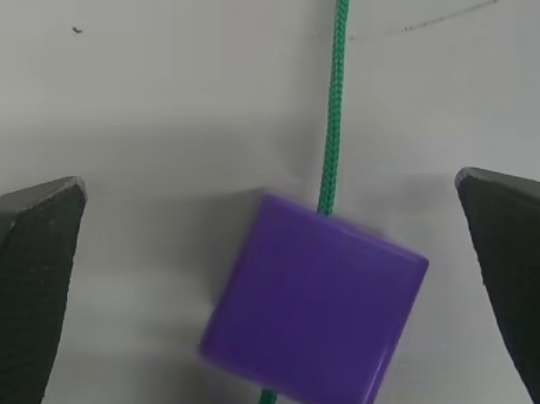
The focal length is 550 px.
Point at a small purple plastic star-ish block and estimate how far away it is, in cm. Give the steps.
Pixel: (311, 313)
Endpoints: (231, 272), (396, 343)
Span in the image = sqrt((396 - 231)**2 + (343 - 272)**2) = 180 px
True span ~ 2.8 cm
Distance from the camera = focal length * true span / span in the image = 550 * 2.8 / 180 = 8.6 cm
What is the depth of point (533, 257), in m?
0.08
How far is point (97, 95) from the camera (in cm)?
11.7
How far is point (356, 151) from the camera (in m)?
0.11
